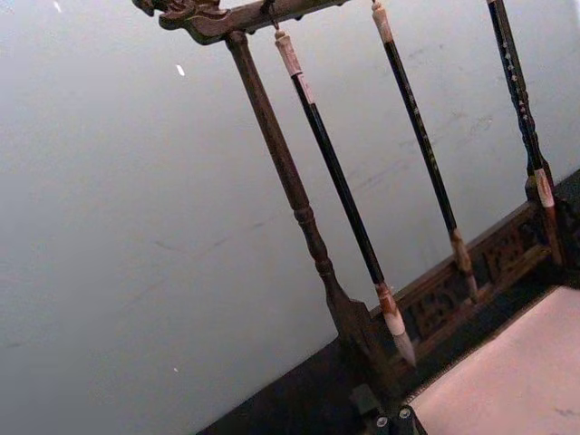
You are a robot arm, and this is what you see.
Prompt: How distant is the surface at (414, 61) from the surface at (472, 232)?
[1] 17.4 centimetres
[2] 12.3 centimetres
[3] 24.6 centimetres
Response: 3

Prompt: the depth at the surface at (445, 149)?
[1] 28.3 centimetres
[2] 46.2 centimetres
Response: 2

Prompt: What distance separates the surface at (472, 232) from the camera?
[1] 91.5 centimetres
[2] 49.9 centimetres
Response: 2

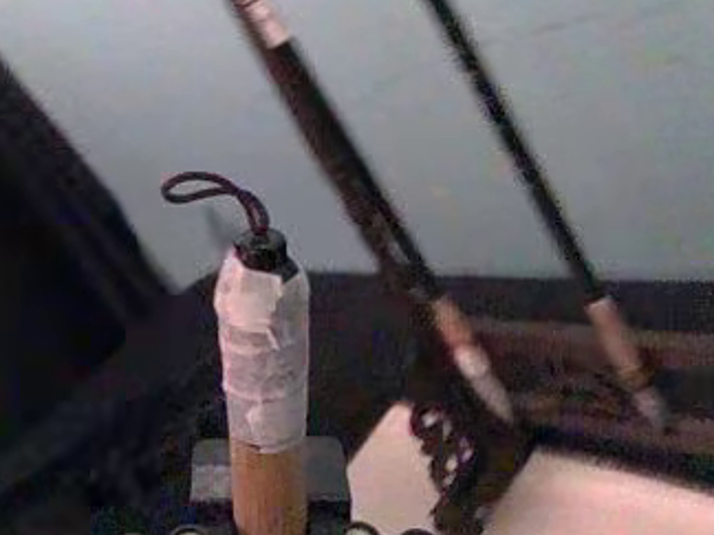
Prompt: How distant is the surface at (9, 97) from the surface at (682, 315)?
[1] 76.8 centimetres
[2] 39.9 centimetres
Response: 1

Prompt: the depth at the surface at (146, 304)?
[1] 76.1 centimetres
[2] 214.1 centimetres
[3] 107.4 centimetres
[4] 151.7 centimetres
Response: 3

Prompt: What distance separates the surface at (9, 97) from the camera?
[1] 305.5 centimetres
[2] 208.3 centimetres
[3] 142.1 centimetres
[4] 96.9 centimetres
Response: 4

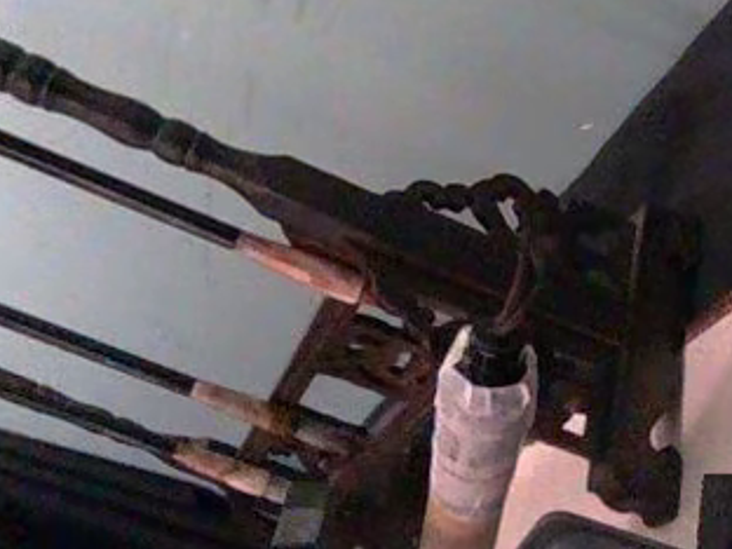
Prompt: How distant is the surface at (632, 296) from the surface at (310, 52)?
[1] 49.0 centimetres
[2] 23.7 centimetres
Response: 2

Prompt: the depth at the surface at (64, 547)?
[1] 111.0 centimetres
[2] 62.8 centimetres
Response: 1

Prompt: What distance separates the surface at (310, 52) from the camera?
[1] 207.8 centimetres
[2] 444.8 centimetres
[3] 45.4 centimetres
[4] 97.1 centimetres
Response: 3

